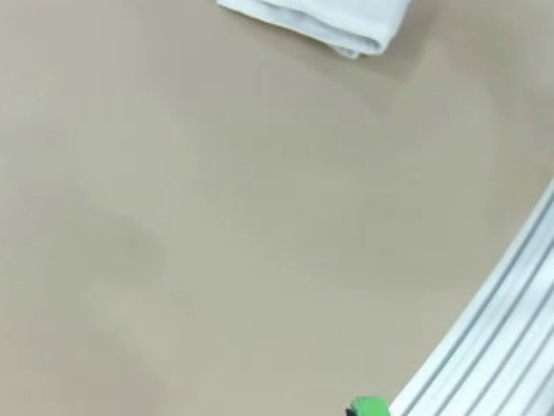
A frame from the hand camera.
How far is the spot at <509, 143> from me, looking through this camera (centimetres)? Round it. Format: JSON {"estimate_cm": 59}
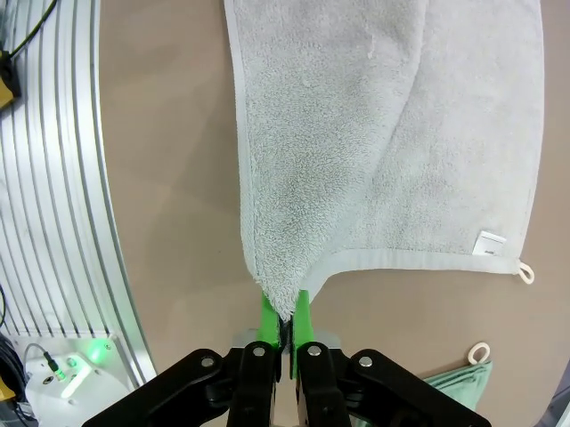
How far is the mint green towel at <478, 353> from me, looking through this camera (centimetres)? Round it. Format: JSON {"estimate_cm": 31}
